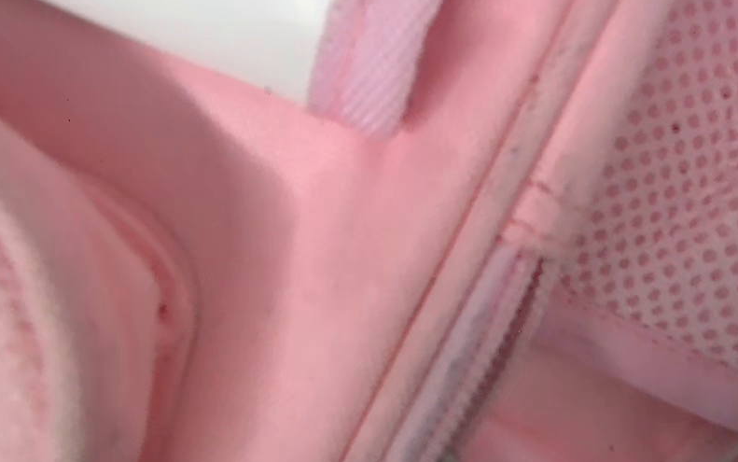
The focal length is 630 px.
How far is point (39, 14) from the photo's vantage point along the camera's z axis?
0.229ft

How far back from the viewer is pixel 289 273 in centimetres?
7.5

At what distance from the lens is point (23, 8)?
70 mm

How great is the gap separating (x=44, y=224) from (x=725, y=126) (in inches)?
3.17

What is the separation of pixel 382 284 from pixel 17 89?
0.04m

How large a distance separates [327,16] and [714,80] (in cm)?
5.2

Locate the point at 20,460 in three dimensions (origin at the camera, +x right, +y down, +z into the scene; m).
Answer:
(-0.035, 0.022, 0.072)

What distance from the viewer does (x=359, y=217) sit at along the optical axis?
0.230ft

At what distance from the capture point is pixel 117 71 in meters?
0.07

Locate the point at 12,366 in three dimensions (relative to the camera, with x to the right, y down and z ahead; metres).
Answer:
(-0.035, 0.012, 0.070)

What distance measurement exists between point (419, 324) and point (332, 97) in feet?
0.09

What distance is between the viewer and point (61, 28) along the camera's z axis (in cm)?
7.0

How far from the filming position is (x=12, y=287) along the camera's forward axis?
0.07 meters

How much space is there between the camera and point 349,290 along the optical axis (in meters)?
0.07

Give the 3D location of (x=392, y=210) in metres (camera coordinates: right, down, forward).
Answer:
(0.003, -0.002, 0.069)

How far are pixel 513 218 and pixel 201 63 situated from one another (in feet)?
0.12

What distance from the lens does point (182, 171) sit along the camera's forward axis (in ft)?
0.24
